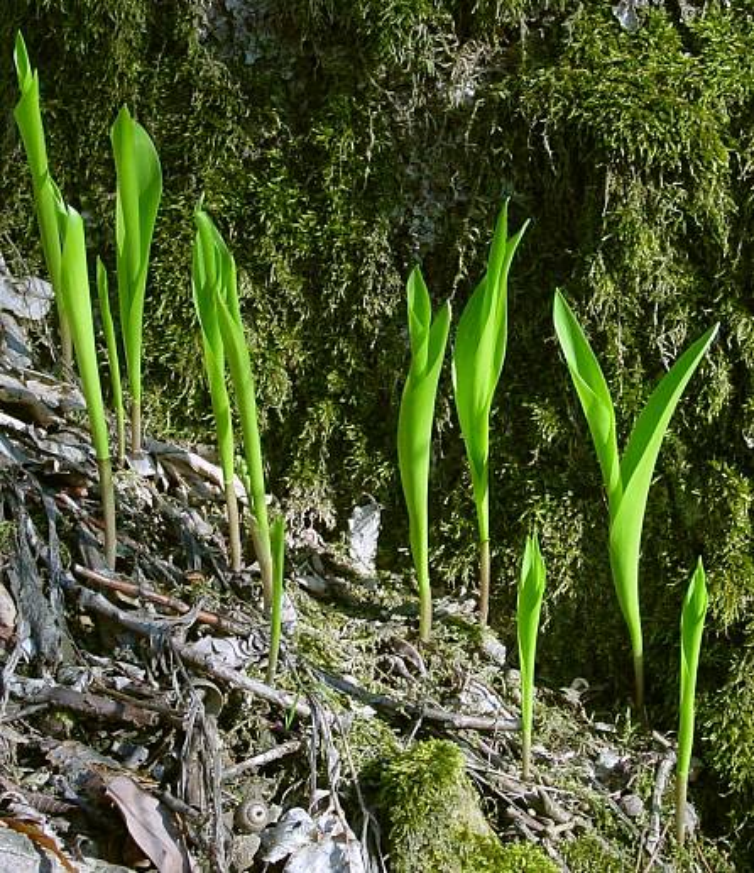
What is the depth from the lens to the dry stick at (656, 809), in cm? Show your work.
Edge pixels: (669, 749), (648, 853)
Actual span across the view ~ 4.2 cm
Span in pixels = sqrt((669 - 648)**2 + (853 - 749)**2) = 106 px
Focal length ~ 2050 px
Depth = focal length * actual span / span in pixels = 2050 * 4.2 / 106 = 81.2 cm
